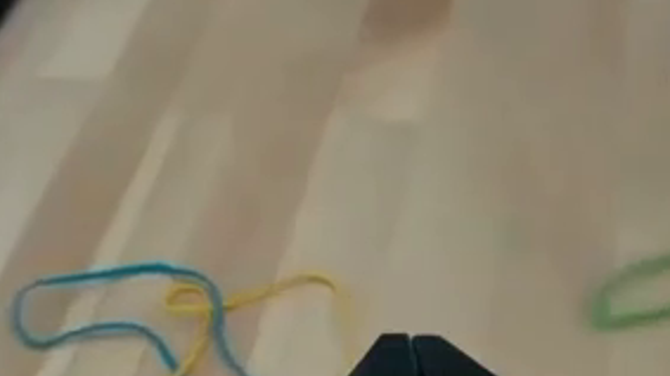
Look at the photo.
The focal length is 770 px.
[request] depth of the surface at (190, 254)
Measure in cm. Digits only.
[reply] 35.7
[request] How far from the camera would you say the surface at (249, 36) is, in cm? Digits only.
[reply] 44.8
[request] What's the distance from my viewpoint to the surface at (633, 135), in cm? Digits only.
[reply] 35.5
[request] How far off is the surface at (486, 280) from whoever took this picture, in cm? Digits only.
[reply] 32.1
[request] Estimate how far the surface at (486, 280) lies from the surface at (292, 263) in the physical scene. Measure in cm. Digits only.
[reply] 8.6
